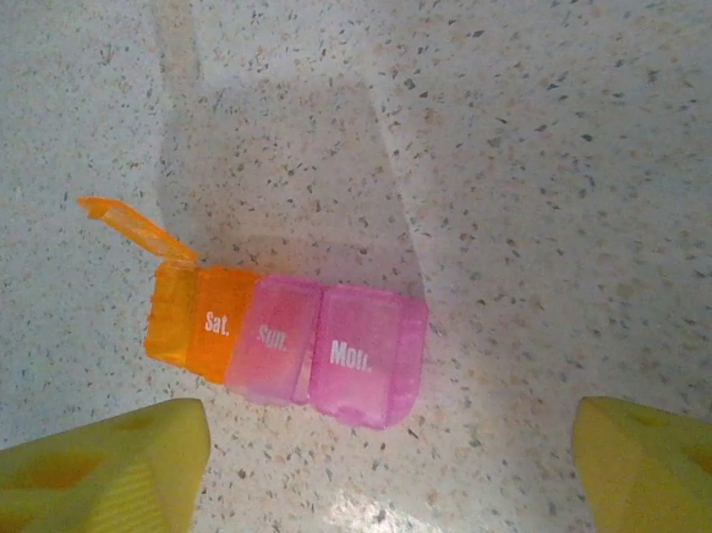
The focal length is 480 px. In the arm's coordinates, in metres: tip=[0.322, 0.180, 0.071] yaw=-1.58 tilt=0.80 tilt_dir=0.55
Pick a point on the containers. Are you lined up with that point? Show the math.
Containers: at (296, 342)
Spot straight below the gripper: (484, 391)
Error right in the picture ≈ -0.050 m
Error up in the picture ≈ 0.015 m
Picture right, in the arm's axes = (cos(yaw), sin(yaw)) = (cos(-1.58), sin(-1.58)) = (-0.009, -1.000)
Picture up, in the arm's axes = (-sin(yaw), cos(yaw)) = (1.000, -0.009)
Move = error right * picture right + error up * picture up = -0.050 * (-0.009, -1.000) + 0.015 * (1.000, -0.009) = (0.015, 0.050) m
New position = tip + move = (0.322, 0.180) + (0.015, 0.050) = (0.337, 0.230) m
Length of the move = sqrt(0.015^2 + 0.050^2) = 0.052 m
Lined up (within 0.02 m)? 0.052 >= 0.02, so no
